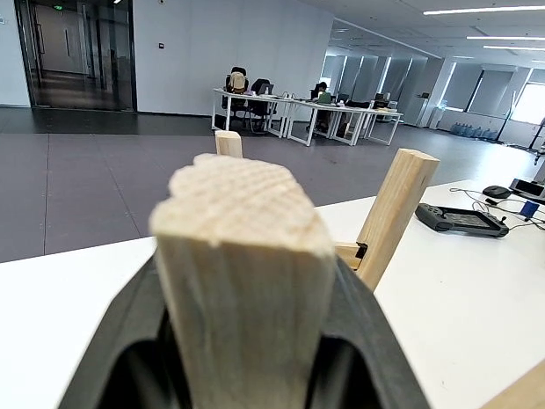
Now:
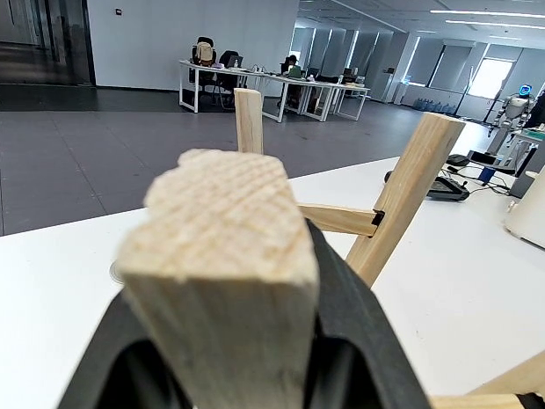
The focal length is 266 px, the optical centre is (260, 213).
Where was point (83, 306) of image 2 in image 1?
hidden
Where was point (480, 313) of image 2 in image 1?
[516, 370]
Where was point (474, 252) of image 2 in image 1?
[513, 298]
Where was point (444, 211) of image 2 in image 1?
[479, 248]
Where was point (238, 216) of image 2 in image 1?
moved
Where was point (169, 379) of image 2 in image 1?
on the gripper
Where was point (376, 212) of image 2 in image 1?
moved
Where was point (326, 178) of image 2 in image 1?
[350, 208]
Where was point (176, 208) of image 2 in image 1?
moved
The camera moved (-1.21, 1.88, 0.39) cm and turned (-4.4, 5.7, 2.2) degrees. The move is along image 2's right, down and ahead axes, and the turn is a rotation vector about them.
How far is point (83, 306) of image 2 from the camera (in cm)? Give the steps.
Match in image 1: hidden, so can't triangulate
Depth by eye ≈ 27.7 cm
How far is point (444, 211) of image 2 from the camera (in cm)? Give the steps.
Match in image 1: (479, 248)
Lens distortion: small
Corrected for the turn = (479, 248) rotated by (4.4, -5.7, -2.2) degrees = (437, 218)
Parallax in x = 437 − 444 = -7 px, too small to triangulate
Depth by eye ≈ 64.7 cm
